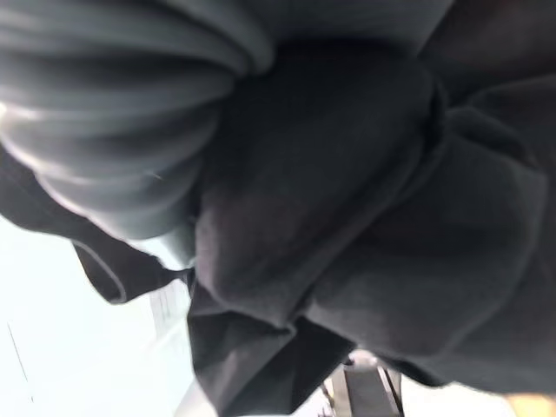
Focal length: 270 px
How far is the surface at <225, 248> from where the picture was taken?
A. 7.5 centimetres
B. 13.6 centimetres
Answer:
A. 7.5 centimetres
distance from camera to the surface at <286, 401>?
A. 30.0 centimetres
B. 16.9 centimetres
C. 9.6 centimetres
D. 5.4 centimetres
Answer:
C. 9.6 centimetres
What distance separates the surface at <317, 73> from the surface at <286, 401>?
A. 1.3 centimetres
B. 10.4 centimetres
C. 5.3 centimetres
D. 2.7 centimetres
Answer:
B. 10.4 centimetres
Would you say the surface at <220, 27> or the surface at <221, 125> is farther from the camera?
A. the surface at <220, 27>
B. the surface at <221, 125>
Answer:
B. the surface at <221, 125>
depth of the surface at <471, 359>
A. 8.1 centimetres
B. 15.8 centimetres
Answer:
A. 8.1 centimetres
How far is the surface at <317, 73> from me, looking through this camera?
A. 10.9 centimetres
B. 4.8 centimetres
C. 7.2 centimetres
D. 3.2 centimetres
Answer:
C. 7.2 centimetres
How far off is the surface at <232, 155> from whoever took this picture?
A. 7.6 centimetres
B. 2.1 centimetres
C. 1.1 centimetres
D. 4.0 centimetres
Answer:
A. 7.6 centimetres
